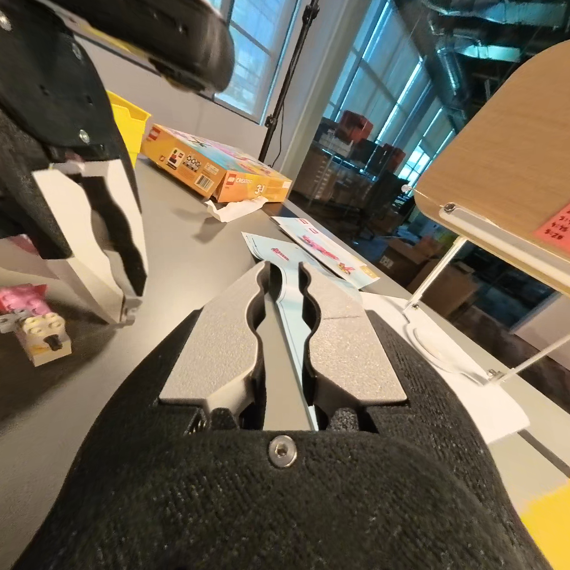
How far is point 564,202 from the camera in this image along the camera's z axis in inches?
9.70

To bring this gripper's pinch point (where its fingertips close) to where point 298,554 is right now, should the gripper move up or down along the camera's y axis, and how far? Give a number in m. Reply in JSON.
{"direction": "down", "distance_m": 0.056}

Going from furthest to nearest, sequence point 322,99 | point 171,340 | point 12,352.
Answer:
point 322,99 > point 12,352 > point 171,340

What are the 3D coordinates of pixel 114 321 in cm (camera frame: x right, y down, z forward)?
(-11.9, 2.5, 16.6)

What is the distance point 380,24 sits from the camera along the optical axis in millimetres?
3454

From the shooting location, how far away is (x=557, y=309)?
275.7 cm

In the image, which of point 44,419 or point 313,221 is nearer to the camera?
point 44,419

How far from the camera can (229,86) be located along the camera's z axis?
2.773m

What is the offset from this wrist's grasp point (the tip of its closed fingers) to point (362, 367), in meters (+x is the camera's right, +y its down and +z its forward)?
(0.024, 0.038, -0.081)

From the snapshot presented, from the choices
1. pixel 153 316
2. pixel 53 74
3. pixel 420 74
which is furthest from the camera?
pixel 420 74

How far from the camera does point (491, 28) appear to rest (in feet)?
9.336

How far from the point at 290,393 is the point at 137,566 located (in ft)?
0.533

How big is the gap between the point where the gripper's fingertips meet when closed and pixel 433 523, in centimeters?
12.7

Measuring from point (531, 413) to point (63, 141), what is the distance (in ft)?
1.773

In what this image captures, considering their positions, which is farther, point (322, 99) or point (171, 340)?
point (322, 99)

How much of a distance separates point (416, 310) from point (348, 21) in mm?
3881

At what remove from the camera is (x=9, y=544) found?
9.0cm

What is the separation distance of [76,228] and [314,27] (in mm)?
3982

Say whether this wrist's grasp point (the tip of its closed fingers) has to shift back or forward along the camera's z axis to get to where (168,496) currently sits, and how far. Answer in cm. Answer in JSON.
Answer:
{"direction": "back", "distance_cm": 10.9}

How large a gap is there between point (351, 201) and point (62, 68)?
4840 millimetres

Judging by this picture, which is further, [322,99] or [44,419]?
[322,99]

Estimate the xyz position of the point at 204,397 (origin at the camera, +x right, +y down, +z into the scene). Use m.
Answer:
(-0.022, 0.030, 0.064)

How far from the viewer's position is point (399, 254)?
2.881 m

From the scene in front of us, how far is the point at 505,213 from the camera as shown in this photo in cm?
27.5

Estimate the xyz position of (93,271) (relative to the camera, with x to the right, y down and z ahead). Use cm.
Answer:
(-11.0, -0.8, 13.8)

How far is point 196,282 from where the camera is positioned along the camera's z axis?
0.819ft

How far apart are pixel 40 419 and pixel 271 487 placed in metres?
0.145
